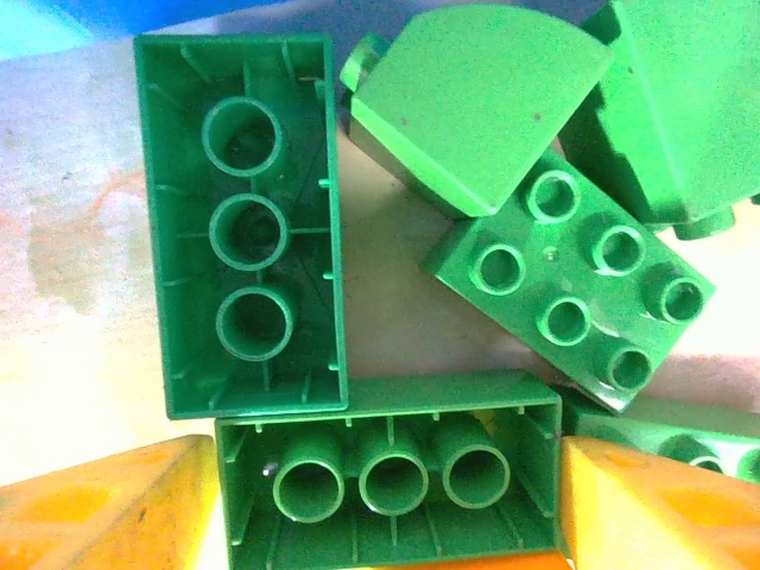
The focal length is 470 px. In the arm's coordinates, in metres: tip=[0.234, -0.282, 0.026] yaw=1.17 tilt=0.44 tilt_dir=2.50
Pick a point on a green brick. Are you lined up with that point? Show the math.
Green brick: pixel (386, 474)
Spot straight below the gripper: (385, 430)
Gap right in the picture ≈ 0.000 m
Gap up in the picture ≈ -0.008 m
Picture right, in the arm's axes = (cos(yaw), sin(yaw)) = (cos(1.17), sin(1.17)) = (0.390, 0.921)
Picture up, in the arm's axes = (-sin(yaw), cos(yaw)) = (-0.921, 0.390)
Move = gap right × picture right + gap up × picture up = 0.000 × (0.390, 0.921) + (-0.008) × (-0.921, 0.390) = (0.007, -0.003) m
Goal = tip + move = (0.234, -0.282) + (0.007, -0.003) = (0.241, -0.285) m
Distance to move = √(0.007² + (-0.003)²) = 0.008 m
Lined up (within 0.02 m)? 0.008 < 0.02, so yes
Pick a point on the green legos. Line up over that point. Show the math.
Green legos: pixel (558, 178)
Spot straight below the gripper: (385, 430)
Gap right in the picture ≈ 0.029 m
Gap up in the picture ≈ 0.049 m
Picture right, in the arm's axes = (cos(yaw), sin(yaw)) = (cos(1.17), sin(1.17)) = (0.390, 0.921)
Picture up, in the arm's axes = (-sin(yaw), cos(yaw)) = (-0.921, 0.390)
Move = gap right × picture right + gap up × picture up = 0.029 × (0.390, 0.921) + 0.049 × (-0.921, 0.390) = (-0.034, 0.046) m
Goal = tip + move = (0.234, -0.282) + (-0.034, 0.046) = (0.200, -0.236) m
Distance to move = √((-0.034)² + 0.046²) = 0.057 m
Already lined up (within 0.02 m)? 0.057 ≥ 0.02, so no
